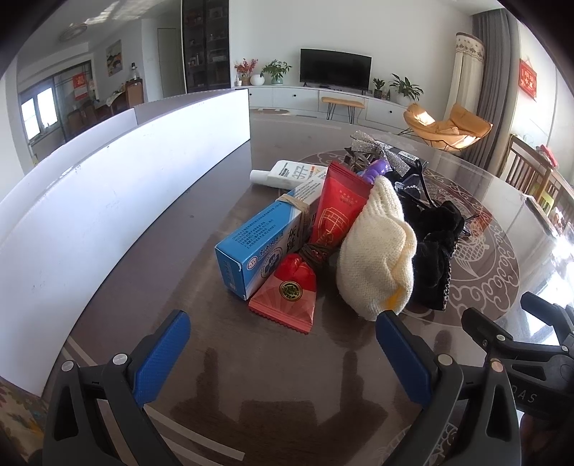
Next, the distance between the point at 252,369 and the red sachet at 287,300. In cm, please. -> about 4.8 centimeters
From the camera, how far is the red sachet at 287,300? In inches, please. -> about 5.3 inches
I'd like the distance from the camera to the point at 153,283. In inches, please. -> about 6.2 inches
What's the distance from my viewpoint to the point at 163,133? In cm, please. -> about 18.1 centimeters
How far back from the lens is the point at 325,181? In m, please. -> about 0.151 meters
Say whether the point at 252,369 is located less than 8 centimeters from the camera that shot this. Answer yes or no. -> no
